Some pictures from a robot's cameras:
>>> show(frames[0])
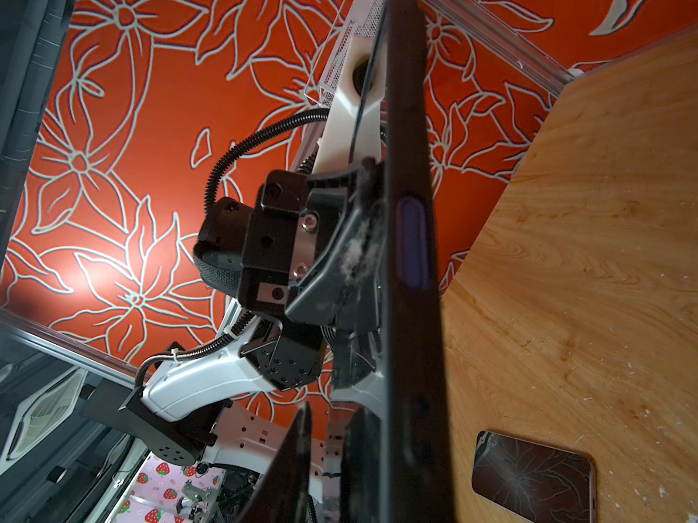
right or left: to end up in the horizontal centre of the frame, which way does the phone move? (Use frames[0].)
left
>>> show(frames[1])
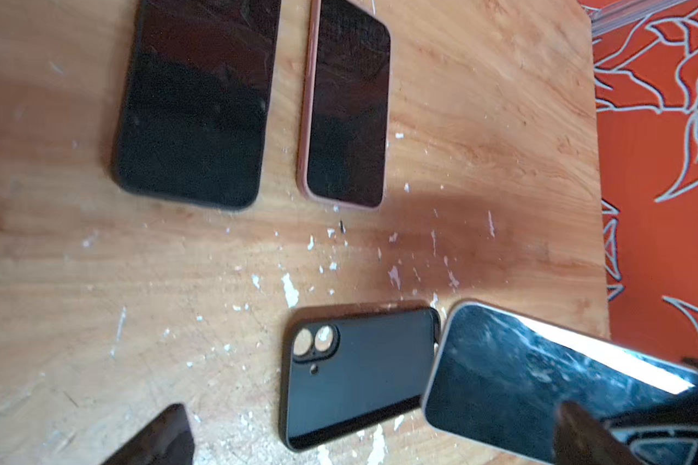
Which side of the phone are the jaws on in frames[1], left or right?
left
